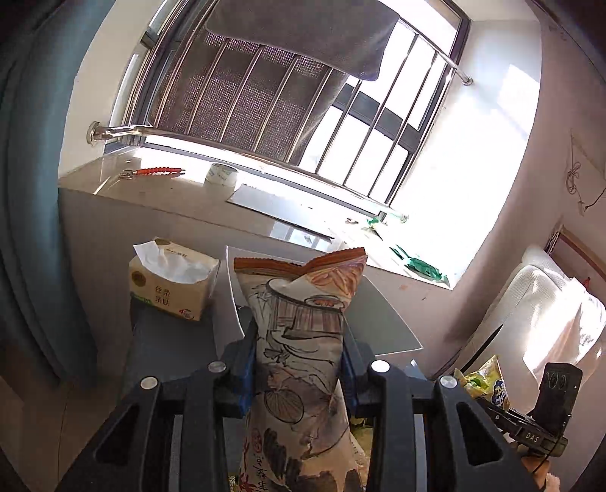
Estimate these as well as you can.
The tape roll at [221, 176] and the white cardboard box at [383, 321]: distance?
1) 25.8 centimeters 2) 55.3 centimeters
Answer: 2
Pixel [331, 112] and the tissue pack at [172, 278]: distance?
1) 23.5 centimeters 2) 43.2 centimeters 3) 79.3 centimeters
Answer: 3
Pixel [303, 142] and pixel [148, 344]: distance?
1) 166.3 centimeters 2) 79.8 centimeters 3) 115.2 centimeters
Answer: 2
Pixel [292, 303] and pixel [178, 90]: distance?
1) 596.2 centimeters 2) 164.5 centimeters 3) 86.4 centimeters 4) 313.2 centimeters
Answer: 3
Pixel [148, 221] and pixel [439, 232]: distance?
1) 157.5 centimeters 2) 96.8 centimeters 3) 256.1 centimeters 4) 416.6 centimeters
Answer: 2
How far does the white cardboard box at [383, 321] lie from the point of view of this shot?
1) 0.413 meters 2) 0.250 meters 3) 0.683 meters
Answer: 1
